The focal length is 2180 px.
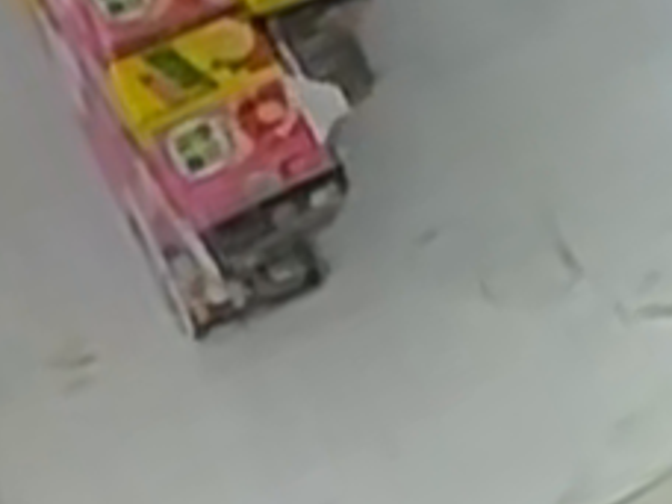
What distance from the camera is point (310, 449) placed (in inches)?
14.91

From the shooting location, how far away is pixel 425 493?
0.372 metres

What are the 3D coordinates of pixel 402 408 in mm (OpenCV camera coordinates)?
(12, 27, 381)

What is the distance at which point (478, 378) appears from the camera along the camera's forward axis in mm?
382

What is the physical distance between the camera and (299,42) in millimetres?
397

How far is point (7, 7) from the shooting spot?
1.385ft

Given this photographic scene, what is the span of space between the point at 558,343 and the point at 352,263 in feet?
0.130

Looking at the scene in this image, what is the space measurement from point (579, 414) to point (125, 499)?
0.079m

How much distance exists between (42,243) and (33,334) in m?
0.018

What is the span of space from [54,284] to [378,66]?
71mm

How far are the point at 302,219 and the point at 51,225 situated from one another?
0.180 feet

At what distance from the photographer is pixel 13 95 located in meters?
0.413

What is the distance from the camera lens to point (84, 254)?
0.398 meters

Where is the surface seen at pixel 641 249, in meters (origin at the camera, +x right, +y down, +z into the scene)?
(0.055, 0.000, 0.392)

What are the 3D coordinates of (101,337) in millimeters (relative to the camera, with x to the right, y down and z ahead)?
(-41, 15, 390)

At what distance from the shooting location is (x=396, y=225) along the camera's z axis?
0.396 meters

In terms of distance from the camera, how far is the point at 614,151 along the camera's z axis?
40.2 cm
